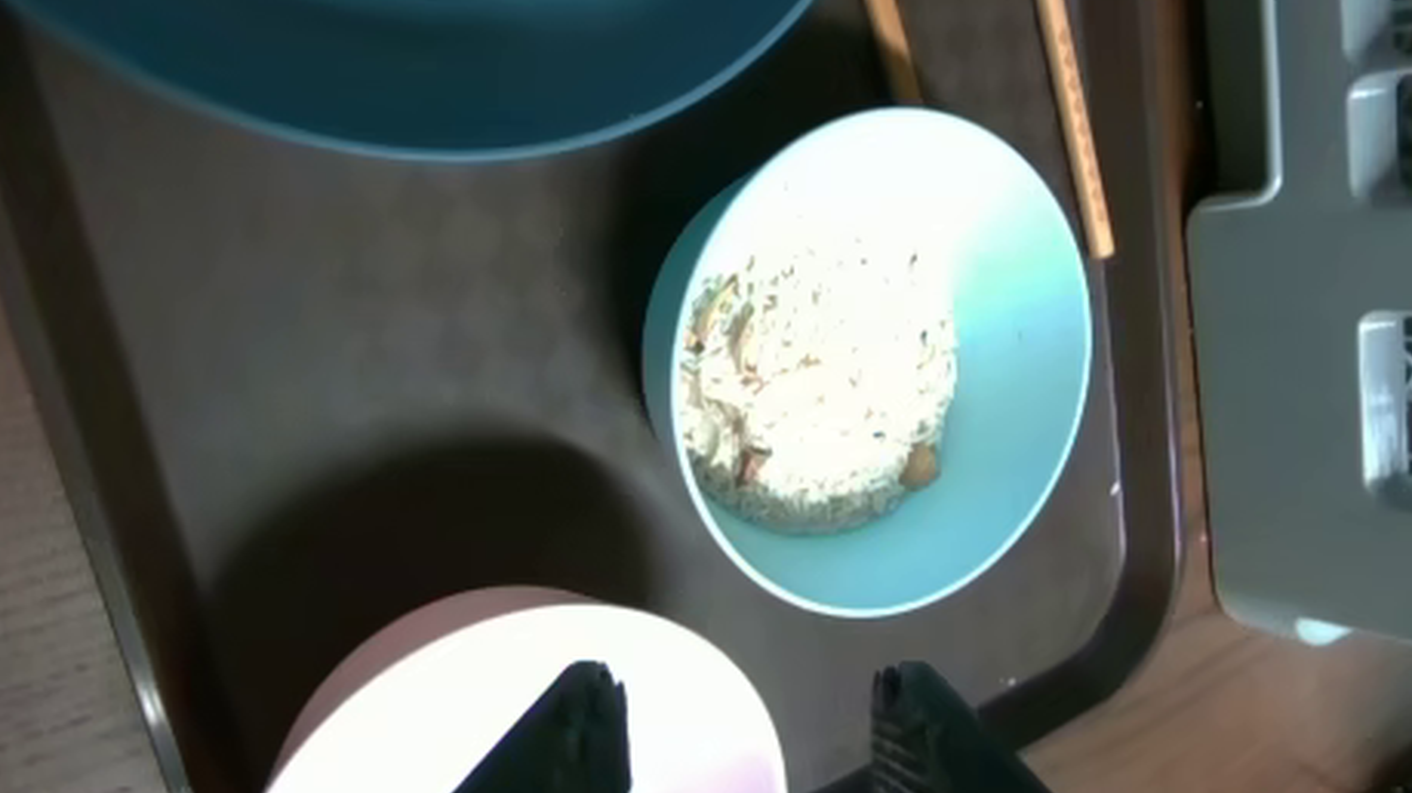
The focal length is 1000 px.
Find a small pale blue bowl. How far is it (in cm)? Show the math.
Location: (899, 170)
Opposite edges: (755, 173), (1005, 549)
Apparent size = sqrt((1005 - 755)^2 + (549 - 173)^2) = 452 px
Real size ≈ 11.5 cm
Depth = focal length * real size / apparent size = 1000 * 11.5 / 452 = 25.4 cm
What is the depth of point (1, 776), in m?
0.20
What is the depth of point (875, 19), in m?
0.27
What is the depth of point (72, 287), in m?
0.20
